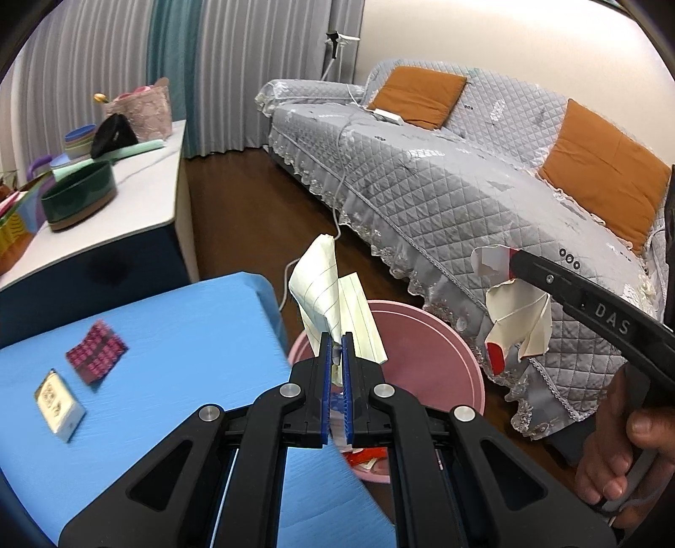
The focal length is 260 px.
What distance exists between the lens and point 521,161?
81.1cm

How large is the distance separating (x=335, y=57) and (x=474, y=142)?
138.6 cm

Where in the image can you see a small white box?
(59, 405)

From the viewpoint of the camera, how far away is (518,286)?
0.153 m

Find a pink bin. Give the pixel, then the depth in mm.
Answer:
(439, 337), 355 mm

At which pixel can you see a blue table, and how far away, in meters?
(169, 337), 0.242 meters

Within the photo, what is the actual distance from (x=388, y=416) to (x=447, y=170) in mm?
574

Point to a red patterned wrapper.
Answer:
(97,352)

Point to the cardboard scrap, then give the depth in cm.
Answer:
[517,321], 15.1 cm

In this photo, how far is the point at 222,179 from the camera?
137.6cm

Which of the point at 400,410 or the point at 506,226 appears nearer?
the point at 400,410

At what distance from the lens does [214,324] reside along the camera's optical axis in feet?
0.879

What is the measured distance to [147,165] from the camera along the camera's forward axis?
0.393 m

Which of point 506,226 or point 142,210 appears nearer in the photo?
point 142,210

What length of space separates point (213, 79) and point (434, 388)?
7.167ft

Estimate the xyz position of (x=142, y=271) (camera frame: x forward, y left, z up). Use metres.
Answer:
(0.255, 0.242, 0.004)

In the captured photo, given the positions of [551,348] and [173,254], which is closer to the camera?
[173,254]

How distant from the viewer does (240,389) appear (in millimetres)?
217

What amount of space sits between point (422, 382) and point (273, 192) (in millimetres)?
1163

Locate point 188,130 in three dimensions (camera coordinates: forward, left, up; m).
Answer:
(1.502, 1.127, 1.091)

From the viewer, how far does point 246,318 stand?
28.1 centimetres

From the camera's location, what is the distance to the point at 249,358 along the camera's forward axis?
0.245 meters
